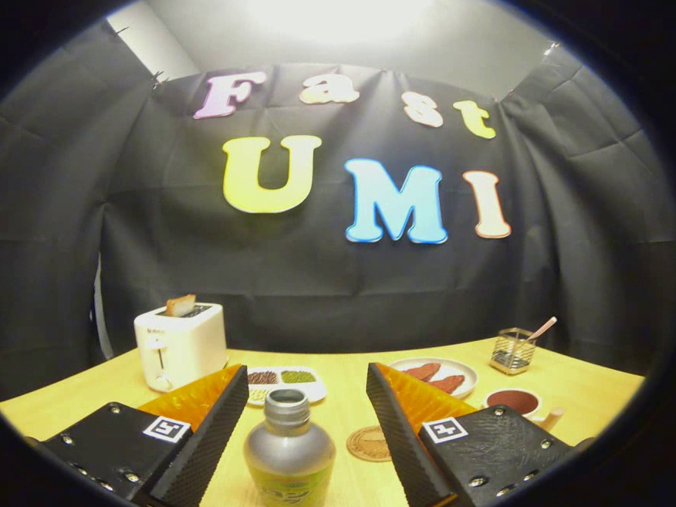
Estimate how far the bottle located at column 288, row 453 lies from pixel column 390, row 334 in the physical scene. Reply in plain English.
It comes to 24.5in.
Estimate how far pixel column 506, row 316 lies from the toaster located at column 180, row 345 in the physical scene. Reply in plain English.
It comes to 39.5in.
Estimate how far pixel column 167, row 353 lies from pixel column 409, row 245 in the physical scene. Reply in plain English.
It comes to 27.0in.
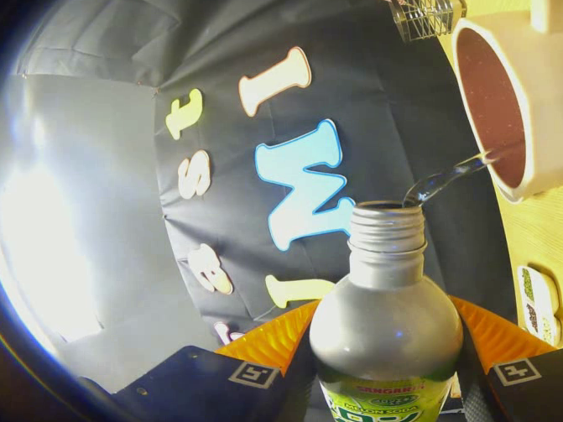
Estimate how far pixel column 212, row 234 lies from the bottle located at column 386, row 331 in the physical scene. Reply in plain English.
It comes to 38.5in.
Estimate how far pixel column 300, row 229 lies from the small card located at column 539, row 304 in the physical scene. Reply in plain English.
It comes to 24.0in.
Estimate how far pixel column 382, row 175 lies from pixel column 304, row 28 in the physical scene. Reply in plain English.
It comes to 24.0in.
